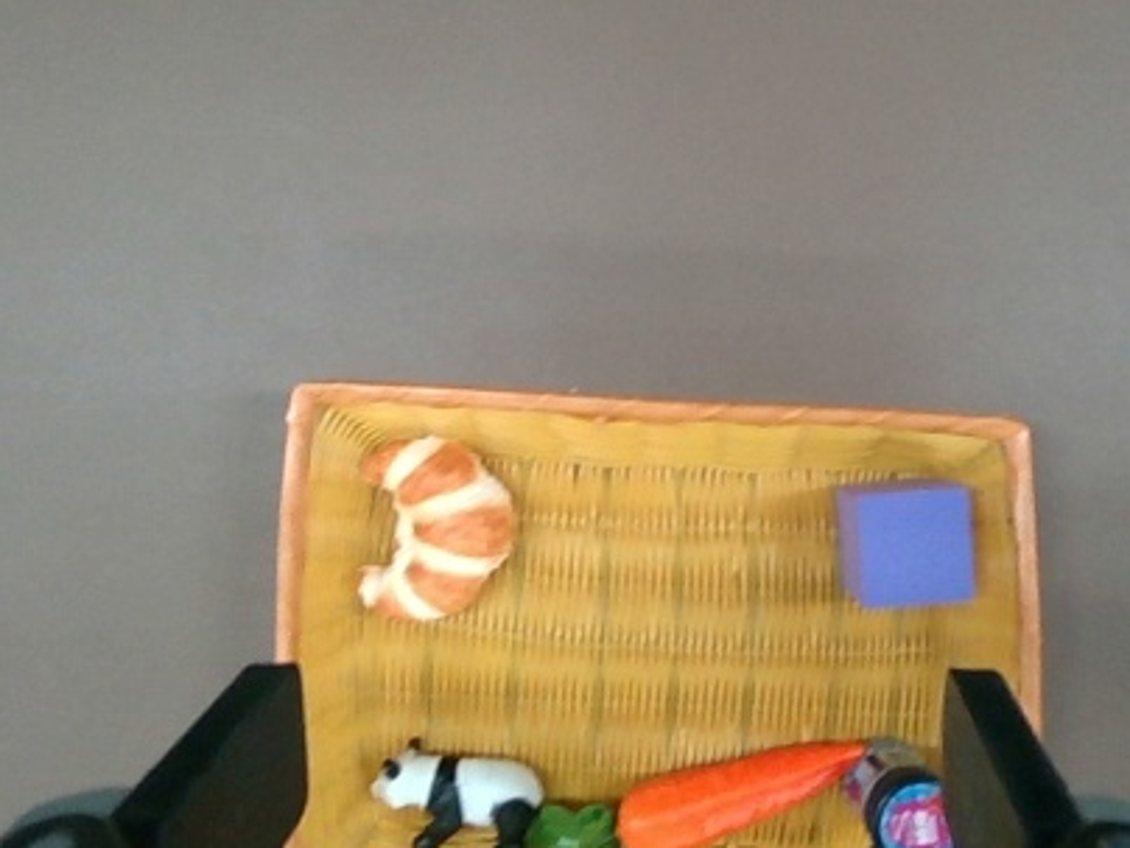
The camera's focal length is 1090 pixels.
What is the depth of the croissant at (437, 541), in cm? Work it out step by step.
Actual size ~ 9.7 cm
Edges: (434, 620), (443, 438)
Size in pixels = sqrt((443 - 434)**2 + (620 - 438)**2) = 182 px
Distance = focal length * actual size / size in pixels = 1090 * 9.7 / 182 = 58.1 cm
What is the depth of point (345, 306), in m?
0.63
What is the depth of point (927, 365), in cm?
65.1
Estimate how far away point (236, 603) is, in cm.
61.6
